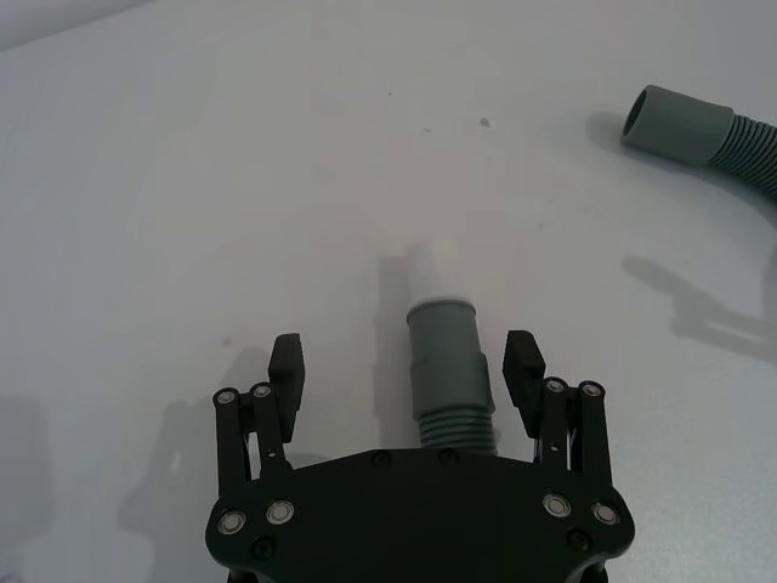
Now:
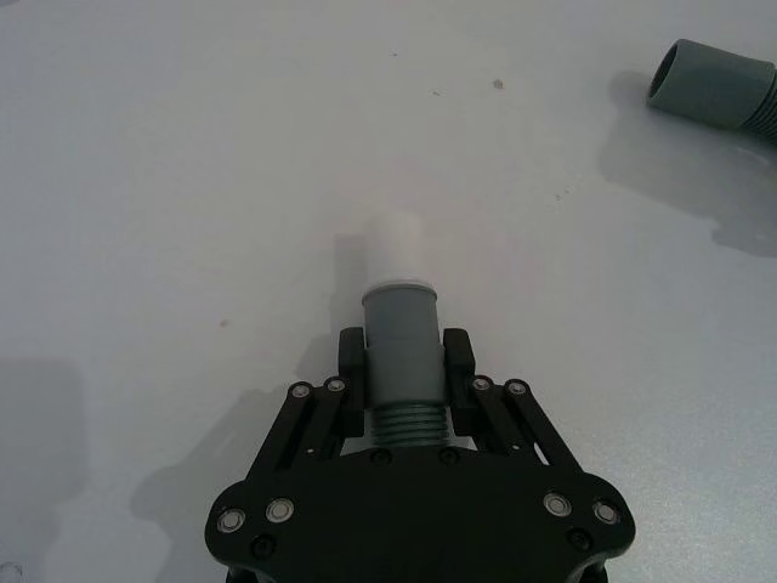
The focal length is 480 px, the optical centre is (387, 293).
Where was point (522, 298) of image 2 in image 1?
[510, 317]
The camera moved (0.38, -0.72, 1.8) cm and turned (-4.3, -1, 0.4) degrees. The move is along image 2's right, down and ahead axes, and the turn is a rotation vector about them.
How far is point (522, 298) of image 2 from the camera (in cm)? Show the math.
Match in image 1: (510, 317)
Lens distortion: small
Without the rotation = (510, 317) rotated by (4.3, 1, -0.4) degrees = (519, 280)
Parallax in y = 280 - 298 = -18 px
Pixels from centre = 280 - 293 = -13 px
Depth = (focal length * move down - pixels from centre * move ahead) / parallax = (480 * (-0.72) - (-13) * 1.8) / (-18) = (-345.6 - (-23.4)) / (-18) = -322.2 / (-18) = 17.9 cm
